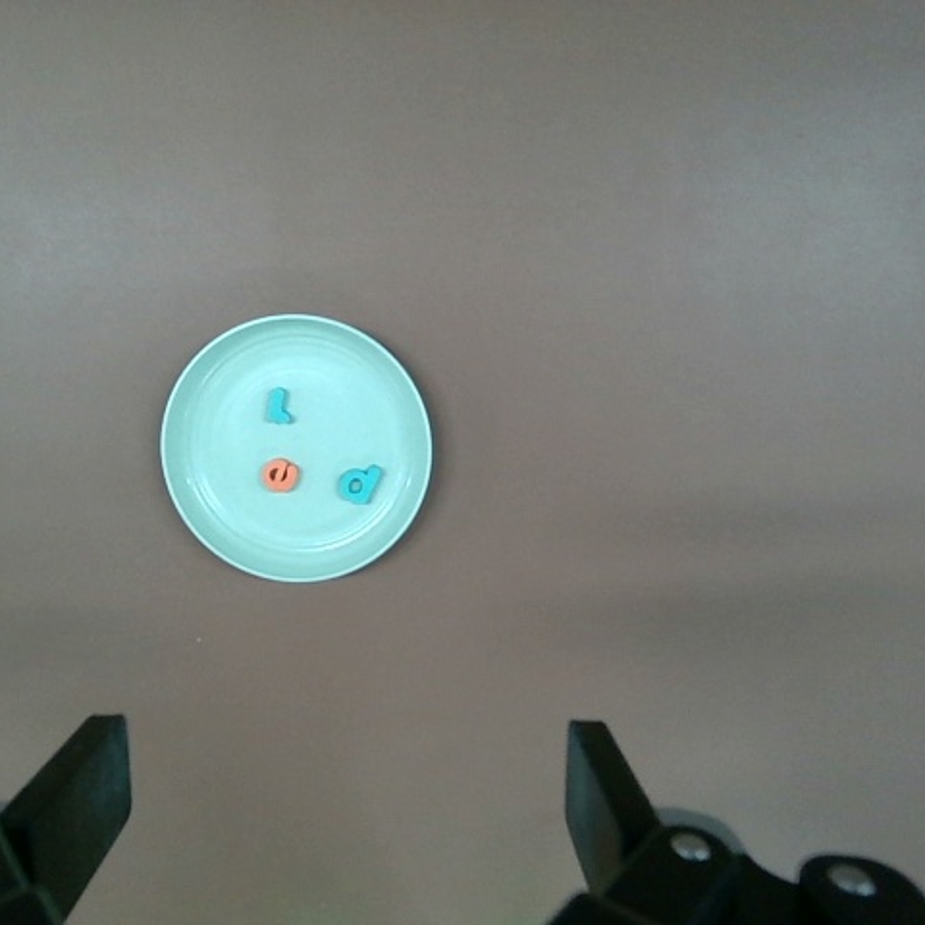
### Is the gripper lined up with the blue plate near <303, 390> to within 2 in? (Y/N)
N

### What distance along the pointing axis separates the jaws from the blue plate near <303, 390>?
40.8 cm

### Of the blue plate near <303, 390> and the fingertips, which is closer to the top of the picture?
the blue plate near <303, 390>

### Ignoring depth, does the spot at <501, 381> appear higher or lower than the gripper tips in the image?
higher

